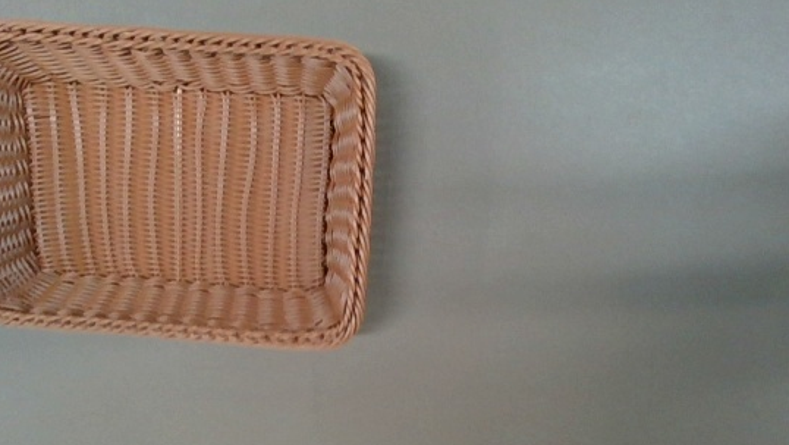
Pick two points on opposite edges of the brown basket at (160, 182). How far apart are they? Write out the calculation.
Physical size ≈ 24.4 cm
Edges: (143, 333), (161, 31)
Size in the image = sqrt((161 - 143)^2 + (333 - 31)^2) = 303 px
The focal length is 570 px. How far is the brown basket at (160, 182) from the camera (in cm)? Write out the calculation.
Depth = focal length * physical size / size in the image = 570 * 24.4 / 303 = 45.9 cm
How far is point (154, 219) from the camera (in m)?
0.52
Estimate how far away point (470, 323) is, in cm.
53.4
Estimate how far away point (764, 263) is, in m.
0.51
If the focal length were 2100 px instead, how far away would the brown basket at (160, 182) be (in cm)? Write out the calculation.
Depth = focal length * physical size / size in the image = 2100 * 24.4 / 303 = 169.1 cm
